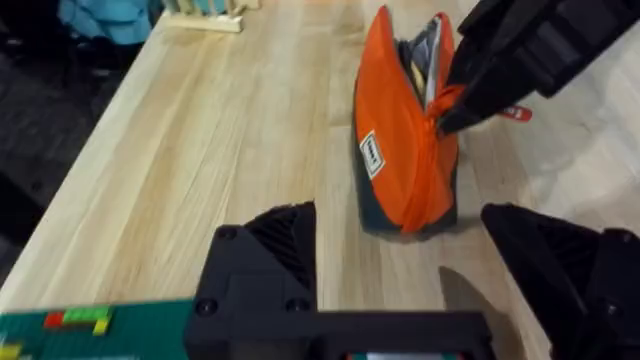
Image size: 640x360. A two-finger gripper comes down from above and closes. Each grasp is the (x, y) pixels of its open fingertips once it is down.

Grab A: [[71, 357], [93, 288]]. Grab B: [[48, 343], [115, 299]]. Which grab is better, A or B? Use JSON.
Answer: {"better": "A", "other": "slips"}

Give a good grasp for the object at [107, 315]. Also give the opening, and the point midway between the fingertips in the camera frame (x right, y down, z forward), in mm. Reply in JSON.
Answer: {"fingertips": [[73, 343], [90, 299]], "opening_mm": 32, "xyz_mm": [-179, 104, 277]}

